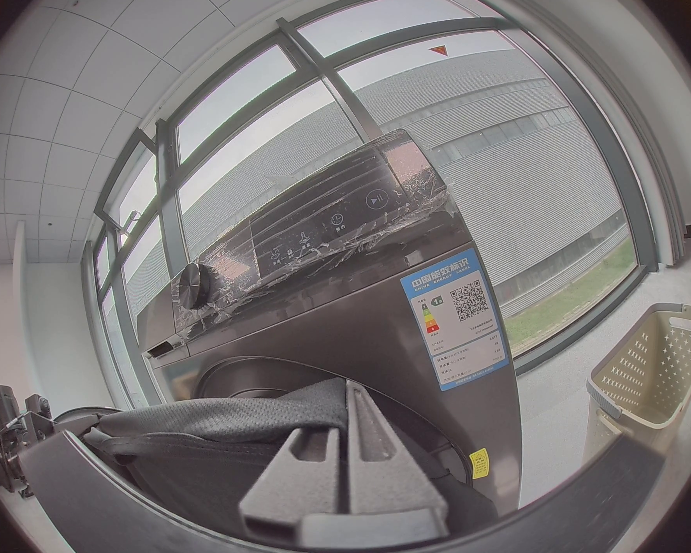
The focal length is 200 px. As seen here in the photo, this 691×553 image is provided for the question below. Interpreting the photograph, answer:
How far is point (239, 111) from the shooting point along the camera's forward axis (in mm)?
1091

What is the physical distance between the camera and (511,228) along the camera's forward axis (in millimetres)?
790

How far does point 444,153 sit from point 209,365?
3.778 ft

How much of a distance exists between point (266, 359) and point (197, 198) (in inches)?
63.41

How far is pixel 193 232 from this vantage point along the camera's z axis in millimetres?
1258

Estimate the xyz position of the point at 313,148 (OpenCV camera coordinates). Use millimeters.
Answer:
(-175, -733, 1026)

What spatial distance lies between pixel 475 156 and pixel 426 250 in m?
1.030

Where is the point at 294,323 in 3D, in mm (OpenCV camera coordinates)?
(-50, 46, 190)

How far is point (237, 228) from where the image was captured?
209mm

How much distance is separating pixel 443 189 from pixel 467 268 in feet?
0.215

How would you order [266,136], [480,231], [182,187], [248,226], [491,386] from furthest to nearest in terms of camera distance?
[182,187]
[266,136]
[480,231]
[248,226]
[491,386]

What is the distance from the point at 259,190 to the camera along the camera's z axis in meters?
1.112

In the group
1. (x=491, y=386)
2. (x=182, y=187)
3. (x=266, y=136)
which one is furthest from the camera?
(x=182, y=187)

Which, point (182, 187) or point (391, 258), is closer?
point (391, 258)

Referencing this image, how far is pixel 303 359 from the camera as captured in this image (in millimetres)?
192

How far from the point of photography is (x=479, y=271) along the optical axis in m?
0.147

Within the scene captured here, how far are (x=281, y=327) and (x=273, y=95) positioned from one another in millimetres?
1565

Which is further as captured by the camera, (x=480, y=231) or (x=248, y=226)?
(x=480, y=231)

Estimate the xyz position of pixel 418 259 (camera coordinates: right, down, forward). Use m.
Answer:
(0.059, -0.014, 0.158)

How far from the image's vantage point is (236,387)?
0.233m

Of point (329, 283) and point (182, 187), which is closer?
point (329, 283)

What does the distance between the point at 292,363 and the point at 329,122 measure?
1.270 metres

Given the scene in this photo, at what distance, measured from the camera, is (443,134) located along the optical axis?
0.824m
